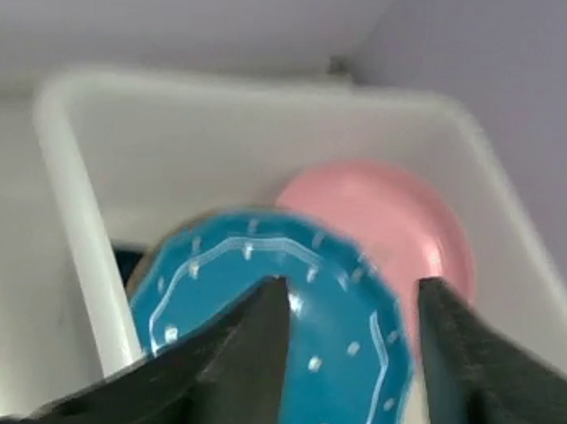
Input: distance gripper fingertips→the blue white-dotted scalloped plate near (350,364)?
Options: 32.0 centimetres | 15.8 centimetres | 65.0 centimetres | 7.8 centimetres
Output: 32.0 centimetres
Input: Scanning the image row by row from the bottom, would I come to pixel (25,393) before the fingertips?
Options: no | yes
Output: yes
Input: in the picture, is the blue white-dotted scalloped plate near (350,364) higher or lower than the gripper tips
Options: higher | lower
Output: lower
